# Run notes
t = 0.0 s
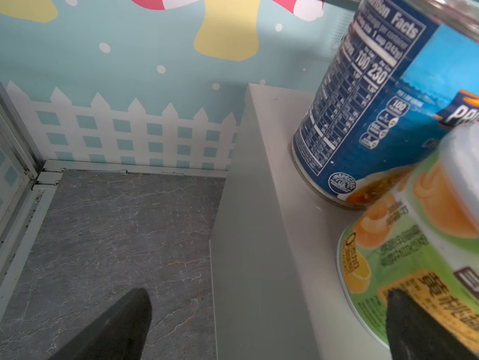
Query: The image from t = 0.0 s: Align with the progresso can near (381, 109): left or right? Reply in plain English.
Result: The progresso can near (381, 109) lies to the gripper's right.
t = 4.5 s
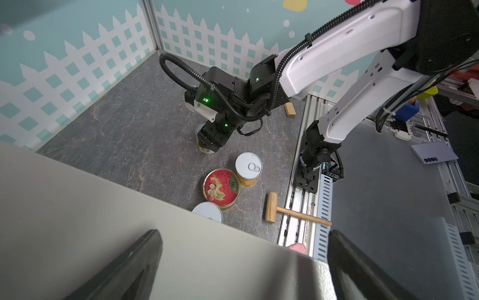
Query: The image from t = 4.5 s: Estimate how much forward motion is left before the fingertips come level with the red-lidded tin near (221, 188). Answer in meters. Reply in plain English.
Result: The forward distance from the fingertips along the gripper's axis to the red-lidded tin near (221, 188) is 0.284 meters.
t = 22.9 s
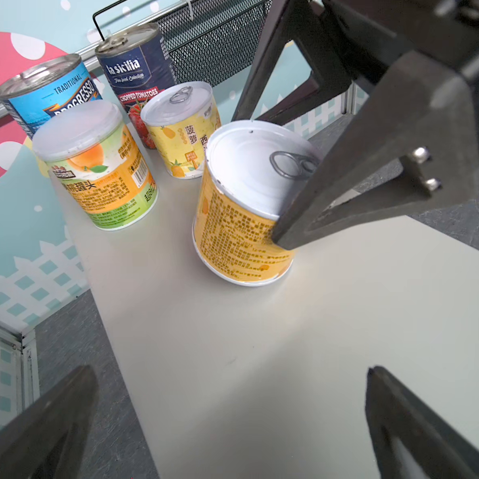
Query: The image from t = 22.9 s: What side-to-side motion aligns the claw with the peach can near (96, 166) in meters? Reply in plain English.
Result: To line the gripper up with the peach can near (96, 166), it needs to move 0.104 meters left.
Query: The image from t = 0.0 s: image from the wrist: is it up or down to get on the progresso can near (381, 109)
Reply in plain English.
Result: To aim directly at the progresso can near (381, 109), the end effector must shift, in its own camera frame, up.
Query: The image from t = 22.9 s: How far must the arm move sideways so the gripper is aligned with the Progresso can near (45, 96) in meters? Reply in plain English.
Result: The left/right gap between the gripper fingers and the Progresso can near (45, 96) measures 0.161 meters left.
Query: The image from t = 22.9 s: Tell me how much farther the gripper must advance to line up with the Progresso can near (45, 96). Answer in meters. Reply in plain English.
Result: The approach depth from the fingertips to the Progresso can near (45, 96) is about 0.208 meters.
